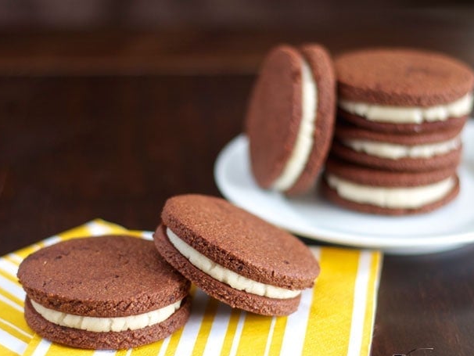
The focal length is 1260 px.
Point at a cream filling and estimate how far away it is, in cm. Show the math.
Pixel: (105, 320)
Opposite edges: (44, 318), (179, 306)
Size in pixels = √((179 - 44)² + (318 - 306)²) = 136 px
Real size ≈ 5.0 cm
Distance = focal length · real size / size in pixels = 1260 · 5.0 / 136 = 46.3 cm
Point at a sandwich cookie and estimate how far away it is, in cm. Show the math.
Pixel: (102, 293)
Opposite edges: (23, 287), (188, 300)
Size in pixels = √((188 - 23)² + (300 - 287)²) = 166 px
Real size ≈ 6.2 cm
Distance = focal length · real size / size in pixels = 1260 · 6.2 / 166 = 47.1 cm
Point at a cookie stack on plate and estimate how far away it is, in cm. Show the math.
Pixel: (398, 130)
Opposite edges: (375, 213), (421, 52)
Size in pixels = √((421 - 375)² + (213 - 52)²) = 167 px
Real size ≈ 7.6 cm
Distance = focal length · real size / size in pixels = 1260 · 7.6 / 167 = 57.3 cm
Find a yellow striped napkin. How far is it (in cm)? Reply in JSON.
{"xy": [247, 344], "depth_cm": 47.3}
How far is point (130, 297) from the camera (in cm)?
46.1
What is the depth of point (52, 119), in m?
0.718
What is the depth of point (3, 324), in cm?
48.6
